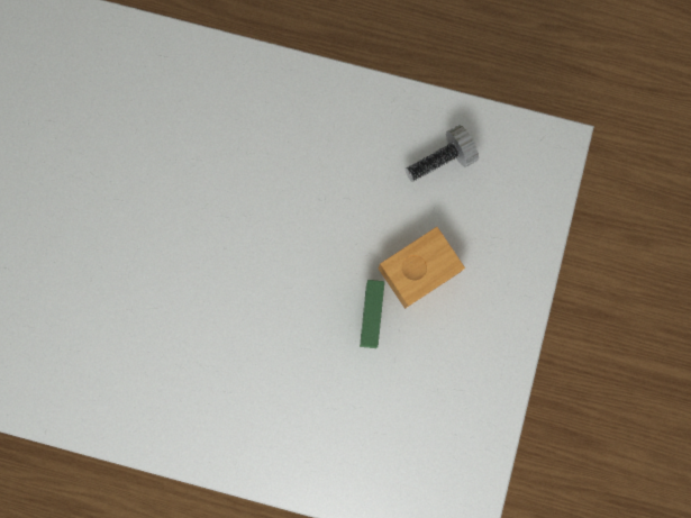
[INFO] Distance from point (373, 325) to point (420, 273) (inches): 3.2
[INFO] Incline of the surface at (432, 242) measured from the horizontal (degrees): 0
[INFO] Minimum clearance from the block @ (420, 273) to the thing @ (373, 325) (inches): 0.3
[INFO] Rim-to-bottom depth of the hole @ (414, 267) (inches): 0.2
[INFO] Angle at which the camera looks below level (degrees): 82
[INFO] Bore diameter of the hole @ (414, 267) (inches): 1.1
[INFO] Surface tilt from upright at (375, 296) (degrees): 90
